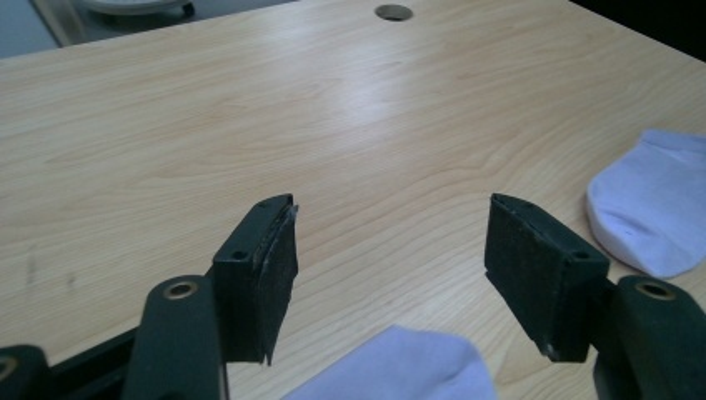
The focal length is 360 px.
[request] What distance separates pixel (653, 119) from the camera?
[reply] About 0.335 m.
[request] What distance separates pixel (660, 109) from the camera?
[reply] About 0.346 m.
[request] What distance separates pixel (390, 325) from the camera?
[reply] About 0.195 m.
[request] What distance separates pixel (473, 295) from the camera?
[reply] About 0.217 m.
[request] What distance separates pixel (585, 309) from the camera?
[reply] About 0.070 m.
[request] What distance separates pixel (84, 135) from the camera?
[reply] About 0.292 m.
